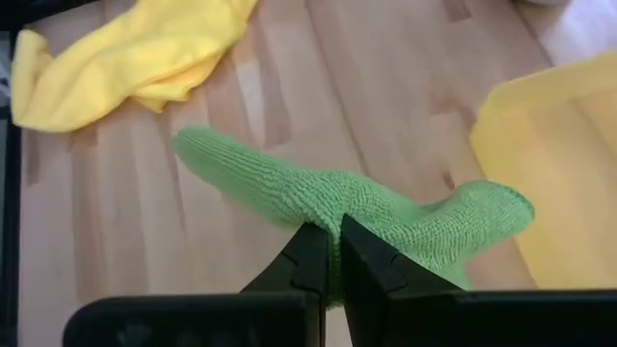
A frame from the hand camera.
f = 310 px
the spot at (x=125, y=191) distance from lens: 13.3 in
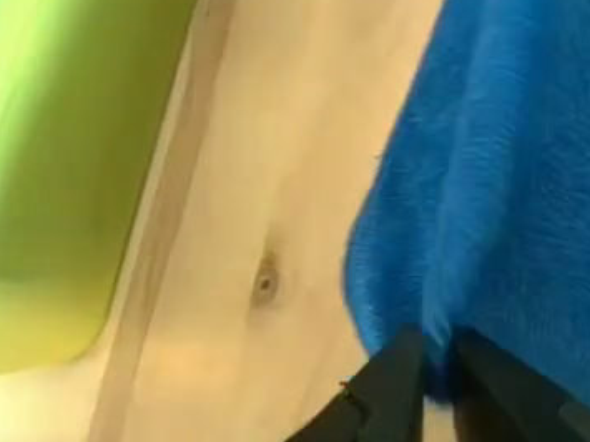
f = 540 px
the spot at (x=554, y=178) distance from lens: 5.1 in
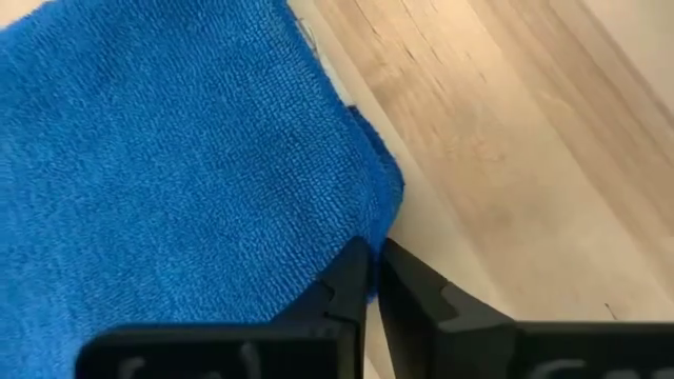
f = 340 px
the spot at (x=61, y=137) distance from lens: 5.0 in
